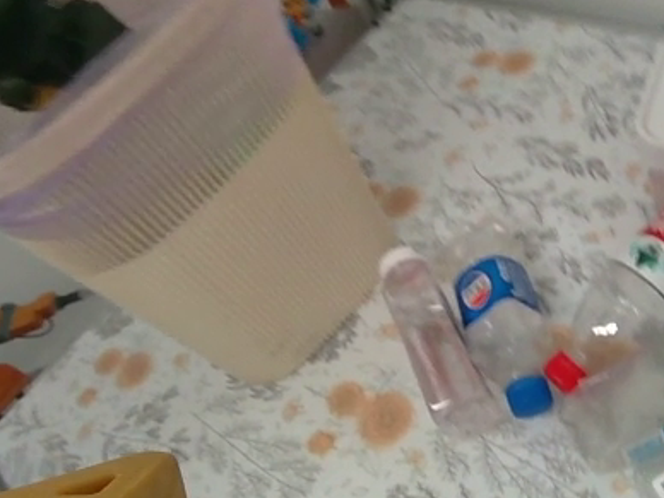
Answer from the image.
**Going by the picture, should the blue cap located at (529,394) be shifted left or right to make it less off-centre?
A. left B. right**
A

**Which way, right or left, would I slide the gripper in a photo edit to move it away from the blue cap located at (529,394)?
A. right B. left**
B

